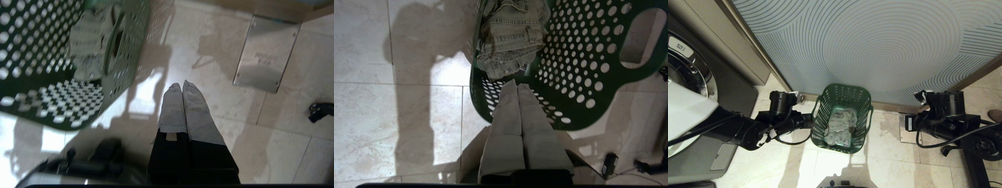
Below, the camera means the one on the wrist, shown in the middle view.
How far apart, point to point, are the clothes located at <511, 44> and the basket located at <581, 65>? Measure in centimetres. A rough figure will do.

19

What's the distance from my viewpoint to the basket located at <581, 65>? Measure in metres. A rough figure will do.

0.41

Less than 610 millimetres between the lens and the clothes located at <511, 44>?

Yes.

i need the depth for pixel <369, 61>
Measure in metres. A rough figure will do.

0.50

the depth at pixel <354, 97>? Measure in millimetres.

515

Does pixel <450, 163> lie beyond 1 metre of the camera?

No.

